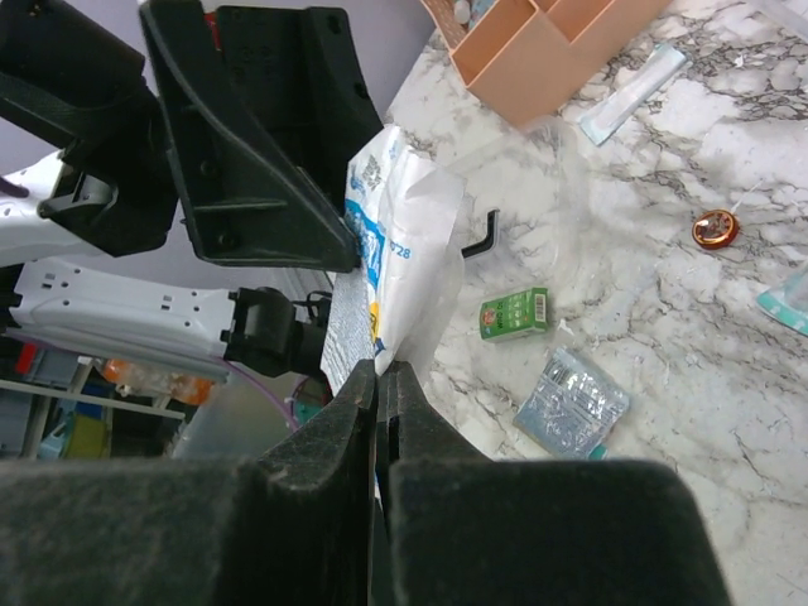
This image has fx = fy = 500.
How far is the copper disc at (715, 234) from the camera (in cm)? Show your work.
Actual size ≈ 2.6 cm
Edge pixels: (715, 210), (715, 249)
Size in the image = 249 − 210 = 39 px
Distance = focal length × actual size / size in the image = 500 × 2.6 / 39 = 33.3 cm
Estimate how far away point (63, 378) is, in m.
2.179
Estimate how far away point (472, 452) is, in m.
0.079
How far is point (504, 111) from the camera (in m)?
0.462
